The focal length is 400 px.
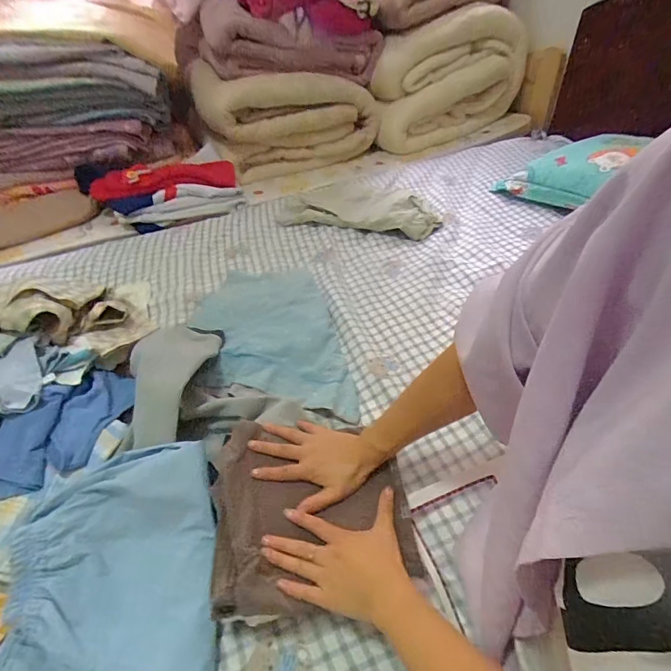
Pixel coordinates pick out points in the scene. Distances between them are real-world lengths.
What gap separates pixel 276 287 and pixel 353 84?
30.13 inches

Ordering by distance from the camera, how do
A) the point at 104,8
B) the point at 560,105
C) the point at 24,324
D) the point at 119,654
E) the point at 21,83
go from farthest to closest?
the point at 560,105 > the point at 104,8 > the point at 21,83 > the point at 24,324 > the point at 119,654

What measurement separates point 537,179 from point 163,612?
3.424ft

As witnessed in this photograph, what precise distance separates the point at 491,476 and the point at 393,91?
1.17 m

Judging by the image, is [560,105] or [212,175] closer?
[212,175]

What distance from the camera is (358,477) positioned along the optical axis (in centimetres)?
44.7

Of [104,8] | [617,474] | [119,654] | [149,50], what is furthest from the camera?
[149,50]

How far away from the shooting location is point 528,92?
136.1 centimetres

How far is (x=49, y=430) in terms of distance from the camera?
1.684ft

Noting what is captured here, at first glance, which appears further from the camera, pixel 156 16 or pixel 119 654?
pixel 156 16

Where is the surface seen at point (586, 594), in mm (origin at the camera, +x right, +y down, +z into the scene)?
(109, 112, 171)

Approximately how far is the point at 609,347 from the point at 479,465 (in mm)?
352

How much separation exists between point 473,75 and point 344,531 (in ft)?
4.56

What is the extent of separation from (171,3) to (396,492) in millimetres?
1546

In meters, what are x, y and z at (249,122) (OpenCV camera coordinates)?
(-0.242, -0.600, 1.112)

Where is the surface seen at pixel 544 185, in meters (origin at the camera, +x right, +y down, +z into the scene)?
(0.478, -0.344, 0.907)

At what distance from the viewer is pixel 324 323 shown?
683 millimetres

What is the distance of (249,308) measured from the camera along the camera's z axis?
2.291 feet

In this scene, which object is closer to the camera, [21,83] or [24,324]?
[24,324]

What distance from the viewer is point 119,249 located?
0.95 metres

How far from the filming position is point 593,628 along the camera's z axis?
0.559 ft

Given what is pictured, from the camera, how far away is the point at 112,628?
1.290 feet

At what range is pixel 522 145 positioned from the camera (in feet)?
3.91
